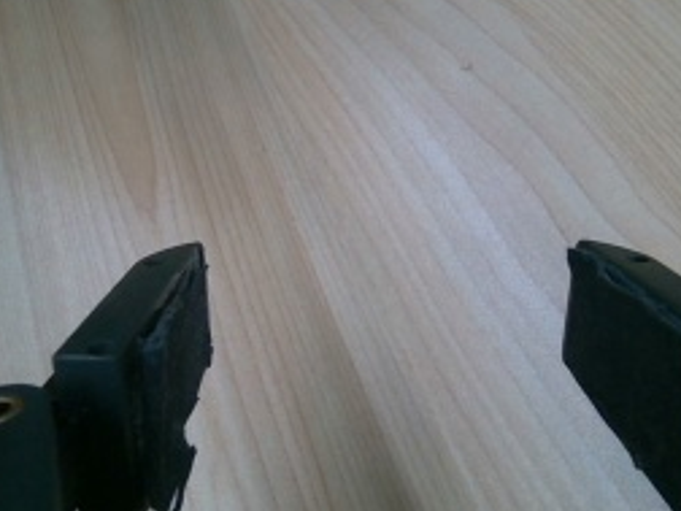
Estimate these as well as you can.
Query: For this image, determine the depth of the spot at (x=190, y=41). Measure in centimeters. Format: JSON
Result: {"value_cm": 20.4}
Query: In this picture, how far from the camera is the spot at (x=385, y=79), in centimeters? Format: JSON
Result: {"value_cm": 19.4}
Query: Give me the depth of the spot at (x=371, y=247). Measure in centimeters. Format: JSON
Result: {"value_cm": 16.7}
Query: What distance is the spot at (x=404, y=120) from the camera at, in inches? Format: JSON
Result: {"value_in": 7.3}
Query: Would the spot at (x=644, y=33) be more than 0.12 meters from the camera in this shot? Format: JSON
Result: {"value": true}
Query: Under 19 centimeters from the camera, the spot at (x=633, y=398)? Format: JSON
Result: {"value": true}
